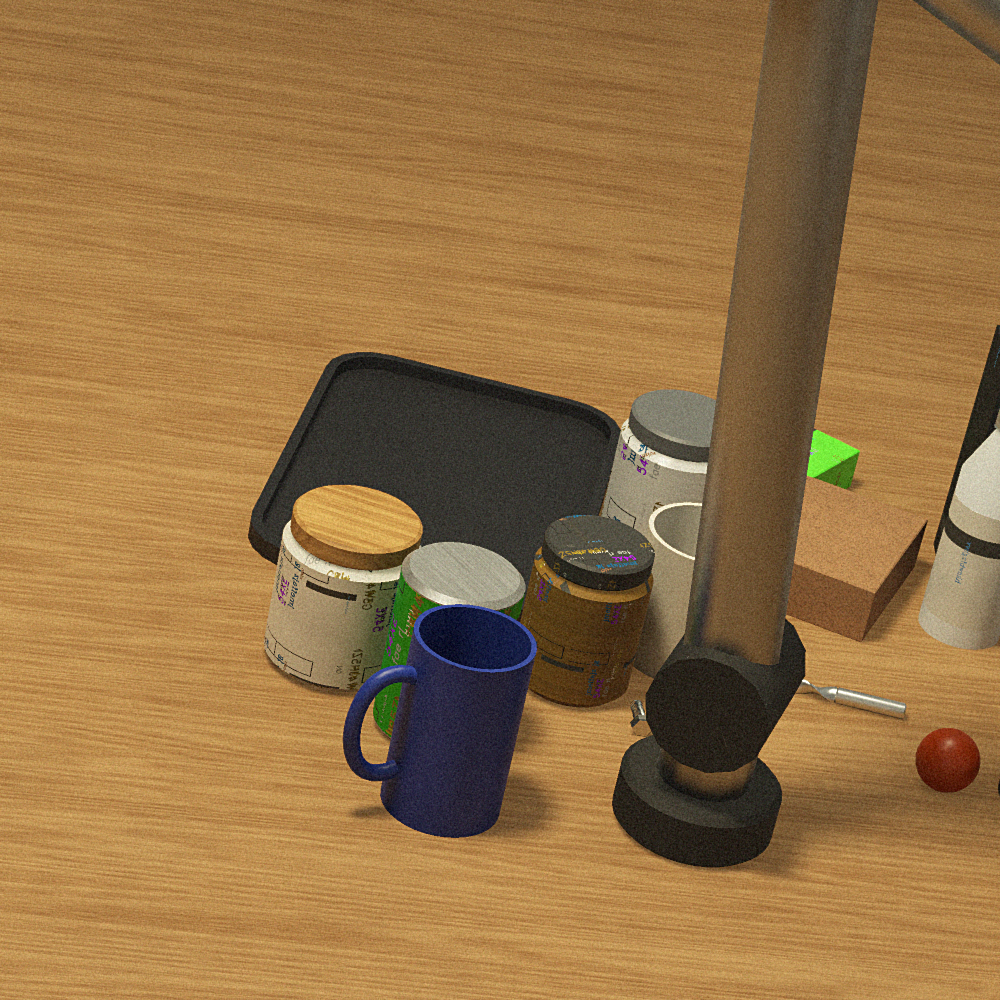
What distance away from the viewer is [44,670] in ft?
6.41

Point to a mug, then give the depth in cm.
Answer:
[449, 720], 184.3 cm

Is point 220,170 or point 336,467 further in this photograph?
point 220,170

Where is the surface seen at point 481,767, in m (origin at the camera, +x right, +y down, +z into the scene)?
(-0.010, 0.152, 1.861)

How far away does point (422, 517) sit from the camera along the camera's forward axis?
2.19m

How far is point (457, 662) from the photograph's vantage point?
74.89 inches

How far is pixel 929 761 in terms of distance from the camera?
2.00 meters

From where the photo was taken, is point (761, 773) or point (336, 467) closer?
point (761, 773)

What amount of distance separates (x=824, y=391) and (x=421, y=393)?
33.0cm

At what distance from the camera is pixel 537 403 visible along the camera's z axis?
236.2cm

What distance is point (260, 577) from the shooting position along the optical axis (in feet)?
6.87

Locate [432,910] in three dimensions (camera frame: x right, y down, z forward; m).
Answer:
(-0.037, 0.227, 1.817)

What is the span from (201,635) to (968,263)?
97.1 centimetres

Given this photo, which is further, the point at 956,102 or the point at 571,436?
the point at 956,102

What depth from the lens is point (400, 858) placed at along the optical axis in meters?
1.85

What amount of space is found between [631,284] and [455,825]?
2.638 feet

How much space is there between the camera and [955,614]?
85.50 inches

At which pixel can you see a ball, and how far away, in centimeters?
[947,760], 199.8 centimeters

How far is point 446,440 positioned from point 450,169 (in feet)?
1.58
